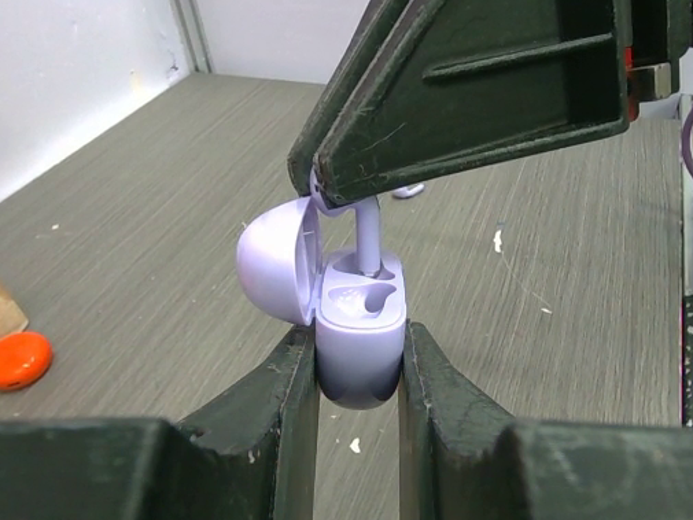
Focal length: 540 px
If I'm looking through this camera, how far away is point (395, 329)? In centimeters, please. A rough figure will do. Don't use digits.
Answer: Eleven centimetres.
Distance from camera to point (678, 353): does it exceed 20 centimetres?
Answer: Yes.
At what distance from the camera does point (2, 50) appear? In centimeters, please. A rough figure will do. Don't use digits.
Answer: Sixty-three centimetres.
